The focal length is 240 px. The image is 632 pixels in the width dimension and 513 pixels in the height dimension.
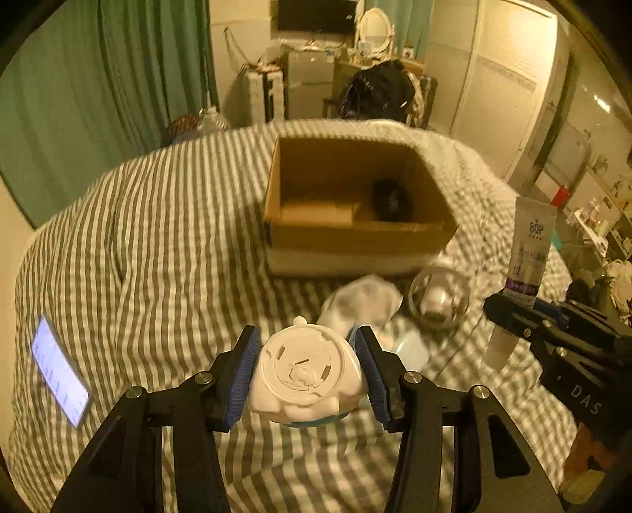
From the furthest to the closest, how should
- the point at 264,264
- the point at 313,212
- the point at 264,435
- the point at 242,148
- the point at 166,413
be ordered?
the point at 242,148, the point at 313,212, the point at 264,264, the point at 264,435, the point at 166,413

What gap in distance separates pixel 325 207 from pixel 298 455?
1.132 ft

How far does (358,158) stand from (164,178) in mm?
379

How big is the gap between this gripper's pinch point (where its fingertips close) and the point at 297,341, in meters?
0.030

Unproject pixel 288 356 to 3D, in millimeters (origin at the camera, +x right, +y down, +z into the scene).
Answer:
(-8, 36, 97)

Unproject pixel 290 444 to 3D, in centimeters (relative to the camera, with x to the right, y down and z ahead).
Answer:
(-1.6, 17.0, 19.4)

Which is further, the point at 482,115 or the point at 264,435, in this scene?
the point at 482,115

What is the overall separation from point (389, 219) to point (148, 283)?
1.266 ft

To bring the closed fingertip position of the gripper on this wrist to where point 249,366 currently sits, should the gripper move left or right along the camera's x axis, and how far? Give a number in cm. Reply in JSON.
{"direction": "left", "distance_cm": 2.4}

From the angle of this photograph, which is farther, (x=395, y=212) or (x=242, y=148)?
(x=242, y=148)

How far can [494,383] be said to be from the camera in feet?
0.623

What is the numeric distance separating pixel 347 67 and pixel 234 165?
80.52 inches

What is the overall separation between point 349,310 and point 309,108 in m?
2.072

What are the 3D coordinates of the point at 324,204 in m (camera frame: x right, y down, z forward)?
(0.030, -0.109, 0.392)

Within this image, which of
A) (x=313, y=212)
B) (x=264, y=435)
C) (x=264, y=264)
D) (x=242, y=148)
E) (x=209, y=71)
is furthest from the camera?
(x=209, y=71)

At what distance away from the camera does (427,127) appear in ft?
7.474

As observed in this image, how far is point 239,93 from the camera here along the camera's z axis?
5.592 feet

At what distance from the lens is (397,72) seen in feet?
3.349

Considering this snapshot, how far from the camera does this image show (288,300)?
30.5 cm

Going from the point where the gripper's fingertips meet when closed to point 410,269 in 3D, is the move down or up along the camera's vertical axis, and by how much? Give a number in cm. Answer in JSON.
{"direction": "up", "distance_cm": 3.6}

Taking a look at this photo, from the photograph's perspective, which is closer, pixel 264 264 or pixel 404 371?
pixel 404 371

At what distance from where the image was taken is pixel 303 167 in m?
0.369

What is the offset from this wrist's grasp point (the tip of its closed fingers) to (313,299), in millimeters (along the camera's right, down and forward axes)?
(9, 2, 175)

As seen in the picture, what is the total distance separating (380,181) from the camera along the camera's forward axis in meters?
0.361

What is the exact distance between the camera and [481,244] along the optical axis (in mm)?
384

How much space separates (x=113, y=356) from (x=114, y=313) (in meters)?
0.064

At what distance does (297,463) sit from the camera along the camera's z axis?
152 mm
